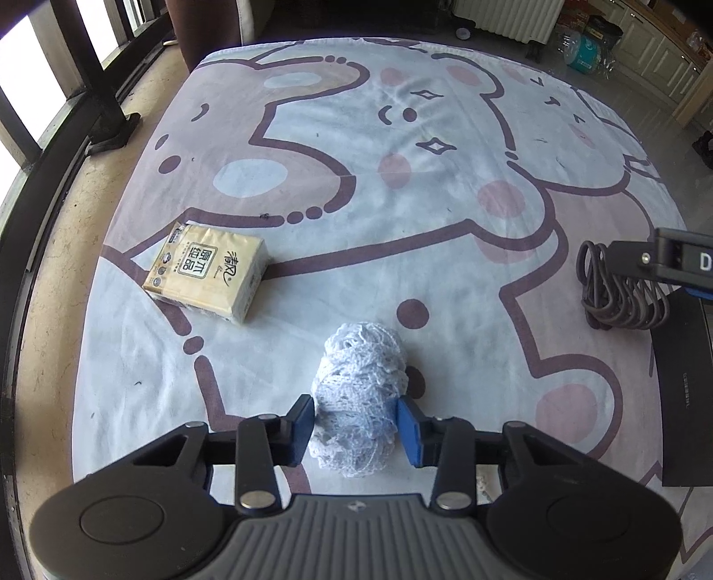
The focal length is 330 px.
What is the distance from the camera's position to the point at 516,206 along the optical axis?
0.251m

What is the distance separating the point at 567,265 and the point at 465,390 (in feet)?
0.482

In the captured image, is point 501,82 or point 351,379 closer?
point 351,379

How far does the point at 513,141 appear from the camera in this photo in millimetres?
286

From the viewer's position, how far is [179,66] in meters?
0.431

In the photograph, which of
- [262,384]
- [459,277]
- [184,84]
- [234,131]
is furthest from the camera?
[184,84]

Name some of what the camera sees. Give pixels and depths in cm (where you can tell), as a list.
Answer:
- yellow tissue pack [207, 272]: 19.1 cm
- bear-print sheet [401, 147]: 26.5 cm
- dark window railing [103, 112]
- box [682, 393]

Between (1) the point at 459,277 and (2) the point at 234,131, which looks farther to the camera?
(2) the point at 234,131

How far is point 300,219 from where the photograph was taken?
235mm

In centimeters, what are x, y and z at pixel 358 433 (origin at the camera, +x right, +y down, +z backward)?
(0.1, 4.9, -14.5)

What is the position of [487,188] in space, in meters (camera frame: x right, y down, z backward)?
(0.115, -0.119, -0.255)

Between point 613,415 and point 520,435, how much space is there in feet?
0.643

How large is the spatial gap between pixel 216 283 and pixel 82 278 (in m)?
0.235

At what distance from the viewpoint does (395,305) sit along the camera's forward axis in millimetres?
215

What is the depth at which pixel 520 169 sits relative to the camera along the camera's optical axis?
0.885 feet

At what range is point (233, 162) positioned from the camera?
255 mm

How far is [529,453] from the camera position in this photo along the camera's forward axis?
0.075 m

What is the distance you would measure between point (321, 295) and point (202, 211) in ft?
0.416
